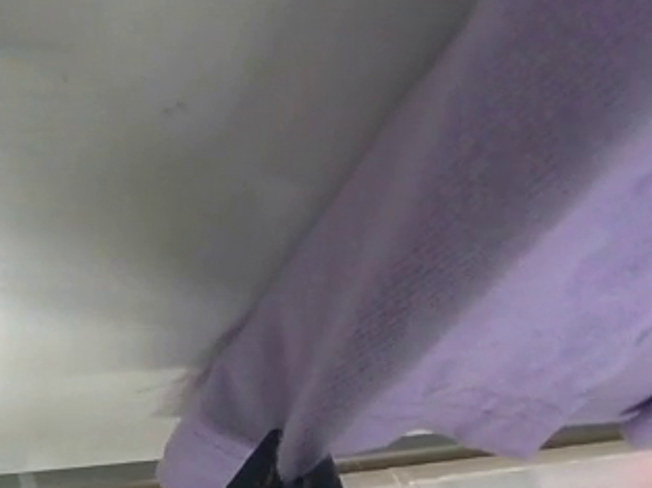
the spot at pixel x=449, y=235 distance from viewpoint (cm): 10.3
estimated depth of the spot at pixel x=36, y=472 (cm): 19.0
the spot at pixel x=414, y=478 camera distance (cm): 23.0
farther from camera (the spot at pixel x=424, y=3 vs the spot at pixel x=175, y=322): spot at pixel x=175, y=322
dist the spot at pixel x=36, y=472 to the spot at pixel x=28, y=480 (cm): 0.7
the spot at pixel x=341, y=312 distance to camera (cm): 11.6
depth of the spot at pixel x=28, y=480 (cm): 19.4
